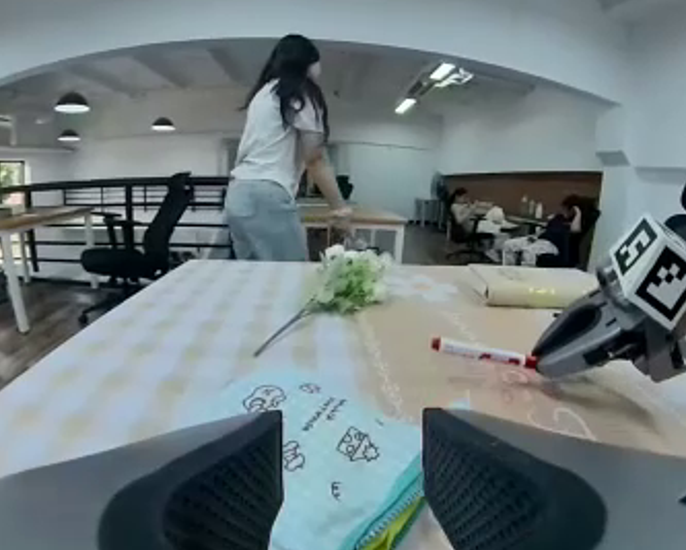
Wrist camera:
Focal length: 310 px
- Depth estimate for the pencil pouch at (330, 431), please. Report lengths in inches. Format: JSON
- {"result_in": 8.7}
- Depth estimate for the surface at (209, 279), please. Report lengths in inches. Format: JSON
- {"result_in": 26.0}
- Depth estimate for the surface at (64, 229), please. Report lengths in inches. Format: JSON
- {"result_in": 103.6}
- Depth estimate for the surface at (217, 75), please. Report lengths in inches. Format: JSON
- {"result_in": 161.7}
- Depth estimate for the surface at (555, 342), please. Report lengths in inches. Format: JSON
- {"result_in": 12.4}
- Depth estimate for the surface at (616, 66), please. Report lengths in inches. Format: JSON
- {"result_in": 90.8}
